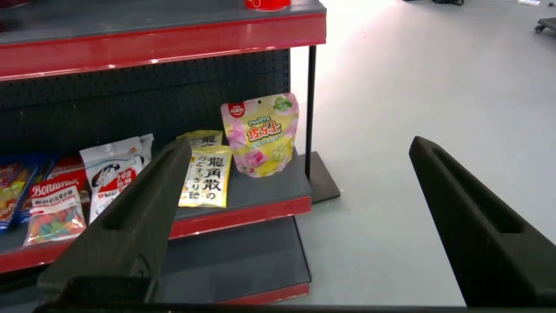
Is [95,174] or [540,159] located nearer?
[95,174]

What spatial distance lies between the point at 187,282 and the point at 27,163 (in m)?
0.568

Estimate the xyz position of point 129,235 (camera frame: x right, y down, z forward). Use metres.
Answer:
(-0.041, 0.021, 0.077)

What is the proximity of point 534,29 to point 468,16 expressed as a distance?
540mm

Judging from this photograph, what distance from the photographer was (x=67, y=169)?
73.7 centimetres

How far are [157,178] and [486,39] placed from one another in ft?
10.247

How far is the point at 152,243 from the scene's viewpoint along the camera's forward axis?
88mm

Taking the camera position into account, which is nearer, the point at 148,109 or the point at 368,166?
the point at 148,109

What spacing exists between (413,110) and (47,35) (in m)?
1.852

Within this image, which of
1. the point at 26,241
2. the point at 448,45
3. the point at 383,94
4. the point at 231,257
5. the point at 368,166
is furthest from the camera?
the point at 448,45

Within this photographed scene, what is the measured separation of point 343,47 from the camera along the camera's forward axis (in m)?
2.306

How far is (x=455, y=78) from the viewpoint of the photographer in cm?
202.9

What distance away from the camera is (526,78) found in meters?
2.062

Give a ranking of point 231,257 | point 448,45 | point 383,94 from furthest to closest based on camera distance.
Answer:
point 448,45 → point 383,94 → point 231,257

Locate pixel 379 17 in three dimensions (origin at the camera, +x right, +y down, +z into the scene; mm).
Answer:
(939, -1331, 2699)

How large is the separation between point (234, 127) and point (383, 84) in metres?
1.612

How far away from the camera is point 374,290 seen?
103.5 centimetres

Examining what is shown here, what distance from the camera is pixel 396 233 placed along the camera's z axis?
119.1 centimetres

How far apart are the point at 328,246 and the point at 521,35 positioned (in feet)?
9.040

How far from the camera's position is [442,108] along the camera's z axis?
1825 millimetres

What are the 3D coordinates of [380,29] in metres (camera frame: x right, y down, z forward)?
(0.901, -1.154, 2.547)

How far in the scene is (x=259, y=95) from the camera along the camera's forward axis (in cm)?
80.0

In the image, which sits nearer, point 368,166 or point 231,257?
point 231,257
